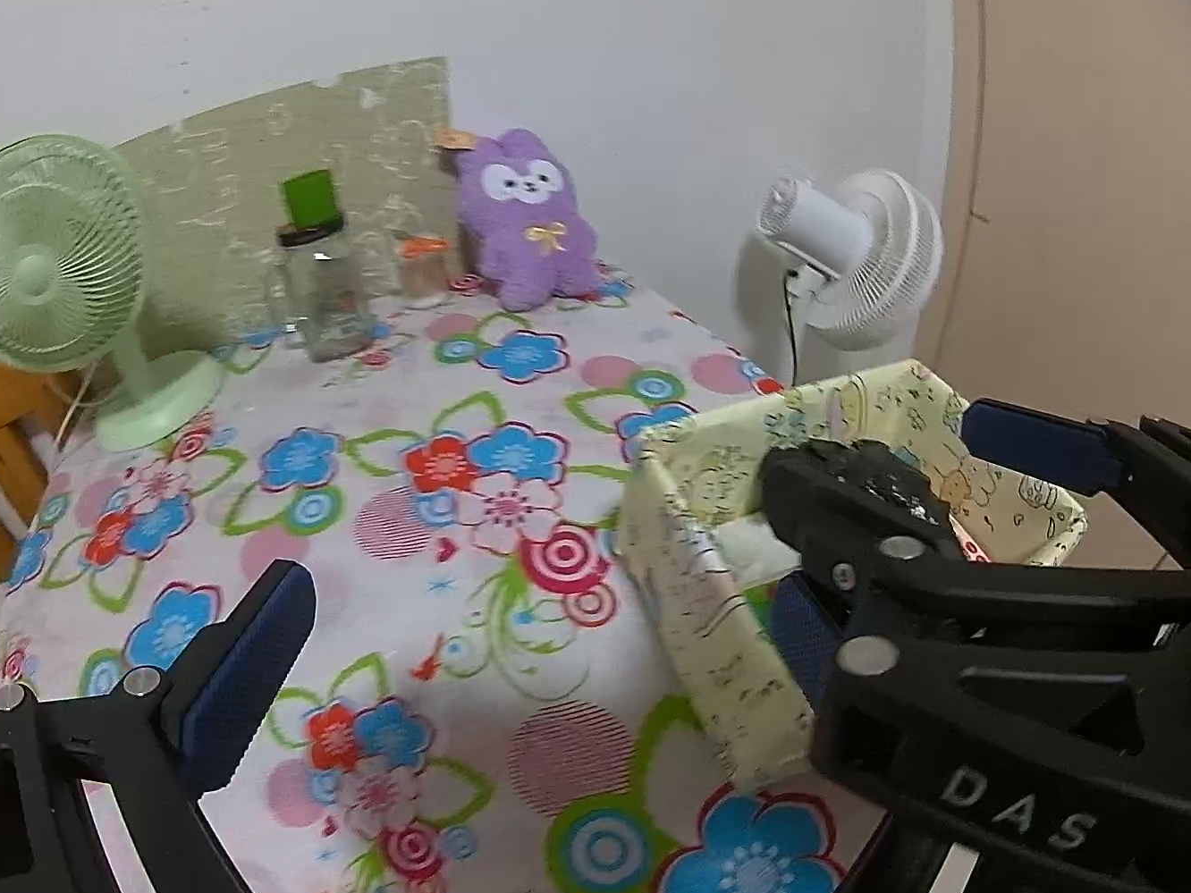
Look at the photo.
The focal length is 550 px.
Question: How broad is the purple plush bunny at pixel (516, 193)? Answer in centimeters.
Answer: 11.5 centimeters wide.

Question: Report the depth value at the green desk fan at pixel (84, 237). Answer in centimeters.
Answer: Close to 31.2 centimeters.

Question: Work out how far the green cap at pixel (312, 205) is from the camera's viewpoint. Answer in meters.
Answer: Roughly 0.466 meters.

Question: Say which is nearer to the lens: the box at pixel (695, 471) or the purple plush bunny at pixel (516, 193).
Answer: It looks like the box is nearer.

